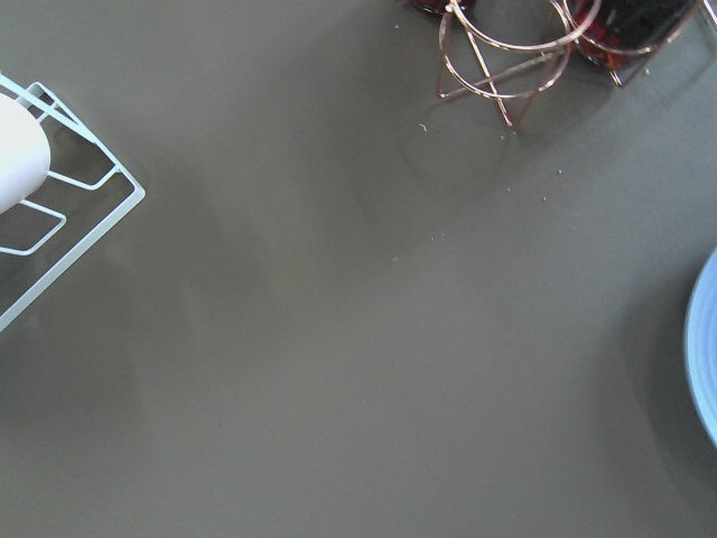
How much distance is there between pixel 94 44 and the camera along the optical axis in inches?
16.96

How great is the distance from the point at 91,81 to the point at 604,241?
0.425 meters

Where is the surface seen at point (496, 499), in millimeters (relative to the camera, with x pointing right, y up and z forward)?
(97, -160, 367)

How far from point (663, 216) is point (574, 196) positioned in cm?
6.6

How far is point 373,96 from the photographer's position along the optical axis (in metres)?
0.410

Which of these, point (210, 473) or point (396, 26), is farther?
point (396, 26)

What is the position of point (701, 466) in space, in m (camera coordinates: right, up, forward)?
(0.239, -0.136, 0.362)

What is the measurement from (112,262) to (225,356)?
4.63 inches

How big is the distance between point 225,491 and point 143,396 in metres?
0.094

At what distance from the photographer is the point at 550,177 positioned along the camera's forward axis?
0.394 metres

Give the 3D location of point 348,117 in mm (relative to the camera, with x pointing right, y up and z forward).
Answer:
(-8, 122, 409)

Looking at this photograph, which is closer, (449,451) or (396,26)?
(449,451)

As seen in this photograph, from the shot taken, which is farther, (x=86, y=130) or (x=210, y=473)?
(x=86, y=130)

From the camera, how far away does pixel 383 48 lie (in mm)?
415

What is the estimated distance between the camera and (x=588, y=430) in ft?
1.212

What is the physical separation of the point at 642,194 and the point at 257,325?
305 mm

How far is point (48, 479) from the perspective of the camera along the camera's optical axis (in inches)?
15.33

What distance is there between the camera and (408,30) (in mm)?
415

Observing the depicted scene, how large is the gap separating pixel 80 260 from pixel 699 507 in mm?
489

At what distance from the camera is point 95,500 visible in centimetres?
38.5

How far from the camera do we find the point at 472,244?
391 mm
